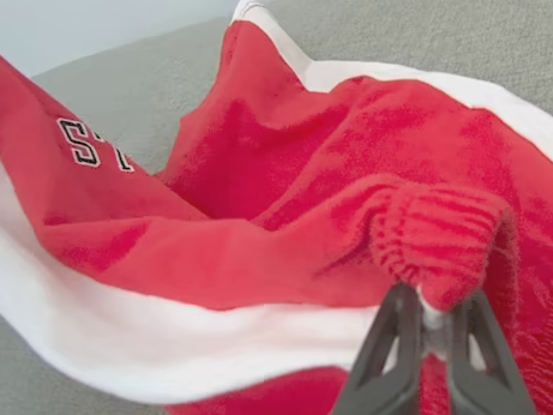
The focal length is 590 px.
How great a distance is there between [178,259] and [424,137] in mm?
115

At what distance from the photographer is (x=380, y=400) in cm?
7.3

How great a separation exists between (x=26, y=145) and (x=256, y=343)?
0.411ft

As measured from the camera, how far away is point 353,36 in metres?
0.33

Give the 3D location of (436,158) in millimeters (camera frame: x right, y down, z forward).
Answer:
(59, -19, 218)

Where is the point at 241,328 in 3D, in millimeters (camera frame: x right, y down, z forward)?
(-7, 27, 138)

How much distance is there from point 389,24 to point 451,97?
105 mm

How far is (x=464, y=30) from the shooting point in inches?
10.94

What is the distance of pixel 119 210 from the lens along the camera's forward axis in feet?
0.70

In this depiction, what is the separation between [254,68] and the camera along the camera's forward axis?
304 mm

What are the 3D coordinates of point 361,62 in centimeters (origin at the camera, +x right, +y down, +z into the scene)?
(4.1, -7.2, 29.5)

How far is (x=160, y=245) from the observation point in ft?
0.56

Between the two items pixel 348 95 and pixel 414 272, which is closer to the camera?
pixel 414 272

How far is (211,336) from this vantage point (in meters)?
0.14

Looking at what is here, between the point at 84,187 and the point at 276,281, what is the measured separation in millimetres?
105

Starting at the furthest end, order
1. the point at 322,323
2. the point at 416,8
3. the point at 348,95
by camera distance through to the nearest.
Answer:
the point at 416,8, the point at 348,95, the point at 322,323

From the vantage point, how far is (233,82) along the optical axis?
29.9cm

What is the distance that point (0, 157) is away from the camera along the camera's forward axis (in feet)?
0.72

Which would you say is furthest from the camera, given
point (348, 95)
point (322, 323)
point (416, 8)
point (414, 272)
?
point (416, 8)

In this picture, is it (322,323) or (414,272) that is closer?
(414,272)

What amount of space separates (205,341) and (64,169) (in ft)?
0.33

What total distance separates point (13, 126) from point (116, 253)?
0.238 ft
